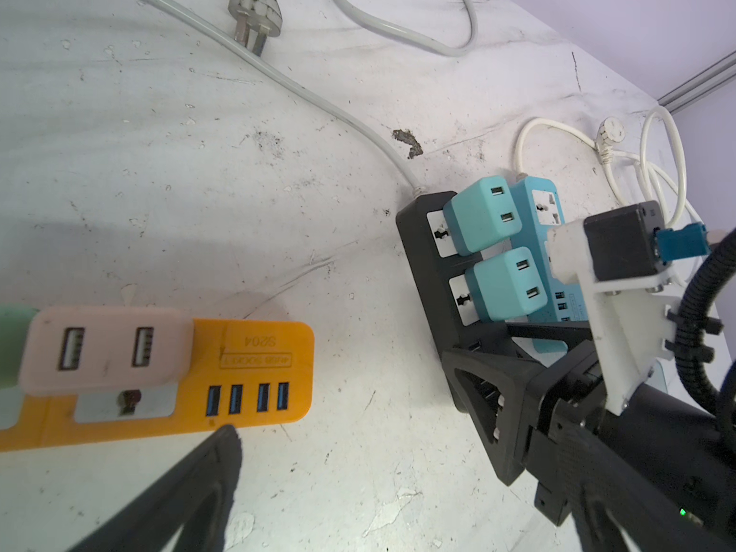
If you faced the camera, which of your ears, left or right, would be farther from the orange power strip at pixel (253,358)?

left

With a depth crop keeping only points closer than some threshold, which of the orange power strip at pixel (253,358) or the black socket strip at pixel (425,258) could be kept while the other is removed?

the orange power strip

From the camera's perspective, should a hand pushing the orange power strip at pixel (253,358) sideways away from the gripper start on its right or left side?

right

Is `depth(the orange power strip at pixel (253,358)) - depth(the black power strip at pixel (413,223))` negative or positive?

negative

